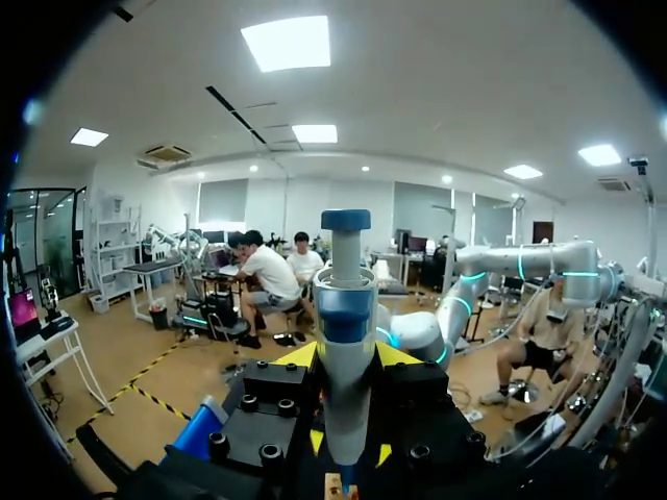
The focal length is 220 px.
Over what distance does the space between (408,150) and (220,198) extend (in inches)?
191.52

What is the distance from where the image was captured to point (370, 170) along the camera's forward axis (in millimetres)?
4393

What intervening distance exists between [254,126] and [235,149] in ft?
3.489

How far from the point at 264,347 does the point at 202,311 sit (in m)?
1.063

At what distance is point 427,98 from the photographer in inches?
64.49

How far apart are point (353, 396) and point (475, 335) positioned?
10.347 feet

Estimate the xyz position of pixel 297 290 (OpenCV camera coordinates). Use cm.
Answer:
(-49.8, 32.2, 233.6)

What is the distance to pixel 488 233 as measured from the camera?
17.972ft

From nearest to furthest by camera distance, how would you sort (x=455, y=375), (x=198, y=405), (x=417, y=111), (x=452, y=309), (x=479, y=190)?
(x=452, y=309) → (x=198, y=405) → (x=455, y=375) → (x=417, y=111) → (x=479, y=190)

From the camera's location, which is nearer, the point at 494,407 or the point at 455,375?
the point at 494,407

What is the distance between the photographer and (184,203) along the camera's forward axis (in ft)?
15.836

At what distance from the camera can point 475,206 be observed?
5382 mm

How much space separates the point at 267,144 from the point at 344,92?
1.917 m

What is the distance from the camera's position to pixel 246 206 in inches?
207.48

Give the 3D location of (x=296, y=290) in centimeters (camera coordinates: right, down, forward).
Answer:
(-50.8, 32.1, 232.8)

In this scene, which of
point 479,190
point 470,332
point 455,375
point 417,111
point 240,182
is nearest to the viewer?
point 455,375

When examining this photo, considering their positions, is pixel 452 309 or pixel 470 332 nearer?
pixel 452 309

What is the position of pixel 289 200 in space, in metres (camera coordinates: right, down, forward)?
(-1.352, -1.481, 5.231)

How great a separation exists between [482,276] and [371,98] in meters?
2.058

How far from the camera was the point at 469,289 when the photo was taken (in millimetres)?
613

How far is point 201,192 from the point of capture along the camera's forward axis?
5.154 metres

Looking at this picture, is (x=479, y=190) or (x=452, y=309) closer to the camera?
(x=452, y=309)

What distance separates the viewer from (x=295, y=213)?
5.270 m
